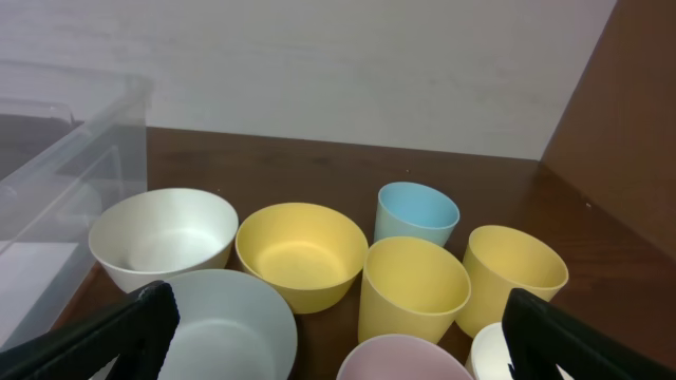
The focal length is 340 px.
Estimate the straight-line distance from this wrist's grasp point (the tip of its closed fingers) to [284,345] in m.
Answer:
0.16

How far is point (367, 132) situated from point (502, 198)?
248 millimetres

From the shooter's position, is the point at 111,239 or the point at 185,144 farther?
the point at 185,144

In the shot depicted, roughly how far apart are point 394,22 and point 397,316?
0.46m

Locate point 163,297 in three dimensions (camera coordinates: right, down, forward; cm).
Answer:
(-4.6, 2.9, 9.1)

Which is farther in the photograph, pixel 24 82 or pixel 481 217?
pixel 481 217

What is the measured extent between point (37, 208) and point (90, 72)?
195mm

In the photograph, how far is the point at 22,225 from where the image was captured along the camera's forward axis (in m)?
0.20

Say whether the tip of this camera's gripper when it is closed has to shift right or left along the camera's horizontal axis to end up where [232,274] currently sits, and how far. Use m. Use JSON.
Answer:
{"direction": "left", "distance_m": 0.078}

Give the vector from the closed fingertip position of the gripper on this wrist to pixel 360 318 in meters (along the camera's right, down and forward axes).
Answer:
(0.020, 0.062, 0.161)

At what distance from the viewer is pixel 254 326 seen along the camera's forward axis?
26.5 centimetres

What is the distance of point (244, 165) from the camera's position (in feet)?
1.66

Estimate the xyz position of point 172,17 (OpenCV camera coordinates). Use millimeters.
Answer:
(-234, -248, 491)

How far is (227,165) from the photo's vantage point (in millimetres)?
500

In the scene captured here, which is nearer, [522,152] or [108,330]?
[108,330]

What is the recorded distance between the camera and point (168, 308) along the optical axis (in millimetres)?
94

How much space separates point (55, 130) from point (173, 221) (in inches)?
6.54

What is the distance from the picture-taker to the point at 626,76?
20.48 inches

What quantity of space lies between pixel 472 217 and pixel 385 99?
0.25 m

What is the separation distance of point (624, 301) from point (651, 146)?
256mm

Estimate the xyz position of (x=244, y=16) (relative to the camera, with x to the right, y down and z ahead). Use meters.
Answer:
(-0.132, -0.252, 0.498)

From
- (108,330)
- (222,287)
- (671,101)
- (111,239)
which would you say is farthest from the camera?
(671,101)

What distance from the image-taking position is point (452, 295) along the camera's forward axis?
0.25m

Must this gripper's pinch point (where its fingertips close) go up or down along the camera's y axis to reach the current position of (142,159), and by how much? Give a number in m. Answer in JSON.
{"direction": "up", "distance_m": 0.066}

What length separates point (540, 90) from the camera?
60.1 cm

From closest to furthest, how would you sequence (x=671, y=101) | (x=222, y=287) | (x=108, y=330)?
(x=108, y=330) < (x=222, y=287) < (x=671, y=101)

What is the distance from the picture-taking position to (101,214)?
0.944 ft
